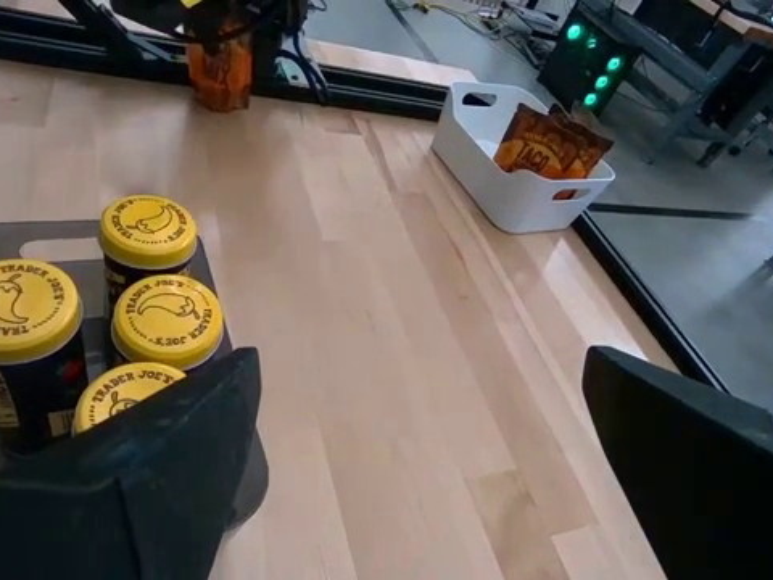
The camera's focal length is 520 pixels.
If the yellow-lidded brown jar at (12,306) is dragged toward the yellow-lidded spice jar at (137,379), which side of the yellow-lidded brown jar at (12,306) leads, left or right?

Right.

Is it untrue that the yellow-lidded brown jar at (12,306) is not right of the yellow-lidded spice jar at (137,379)?

No.

